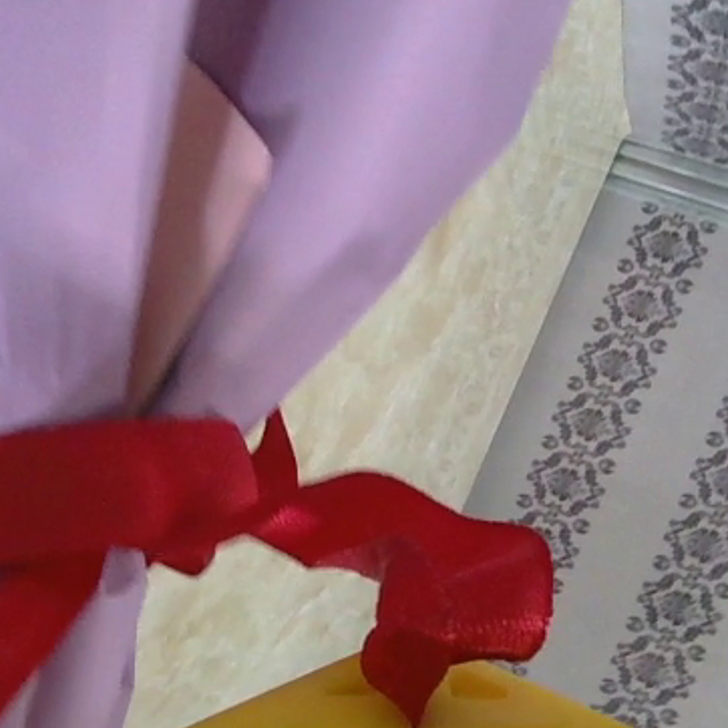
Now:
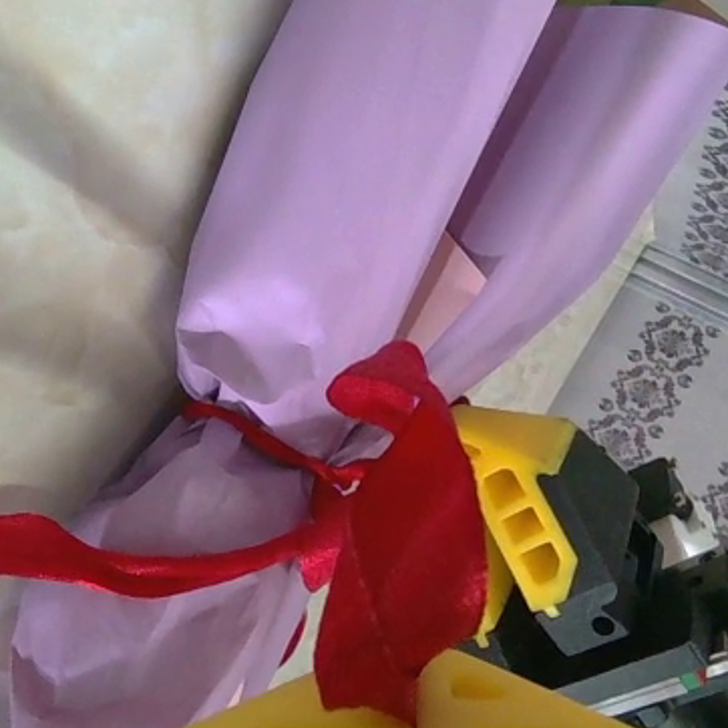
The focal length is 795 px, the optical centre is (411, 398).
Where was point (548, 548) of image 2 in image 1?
hidden
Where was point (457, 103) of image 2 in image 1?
out of view
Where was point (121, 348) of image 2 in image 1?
out of view
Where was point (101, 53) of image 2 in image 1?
out of view
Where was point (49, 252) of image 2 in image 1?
out of view
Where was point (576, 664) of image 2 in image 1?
hidden
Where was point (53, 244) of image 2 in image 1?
out of view
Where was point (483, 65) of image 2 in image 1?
out of view
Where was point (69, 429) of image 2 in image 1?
out of view
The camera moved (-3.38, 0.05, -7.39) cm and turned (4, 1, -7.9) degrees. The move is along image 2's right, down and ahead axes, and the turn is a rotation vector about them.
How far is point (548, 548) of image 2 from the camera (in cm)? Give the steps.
Match in image 1: hidden, so can't triangulate
Depth by eye ≈ 21.9 cm
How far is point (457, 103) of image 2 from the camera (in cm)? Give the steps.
Match in image 1: out of view, so can't triangulate
Depth by eye ≈ 16.6 cm
